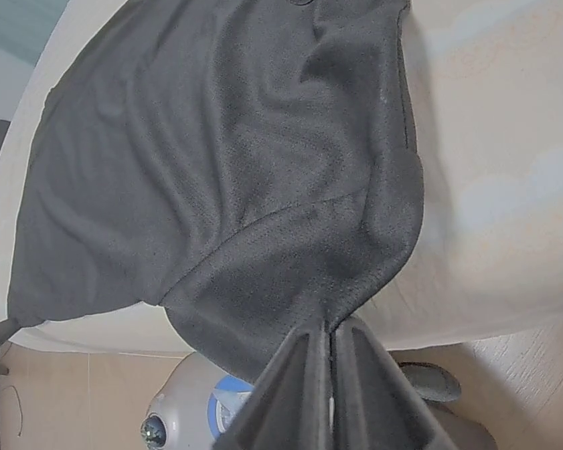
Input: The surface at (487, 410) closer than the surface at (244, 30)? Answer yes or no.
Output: no
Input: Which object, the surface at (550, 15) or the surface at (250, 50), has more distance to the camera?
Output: the surface at (250, 50)
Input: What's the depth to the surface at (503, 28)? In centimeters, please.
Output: roughly 11.2 cm
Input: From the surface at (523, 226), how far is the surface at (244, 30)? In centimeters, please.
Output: roughly 20.5 cm
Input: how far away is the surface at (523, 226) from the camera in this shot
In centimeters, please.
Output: roughly 10.9 cm
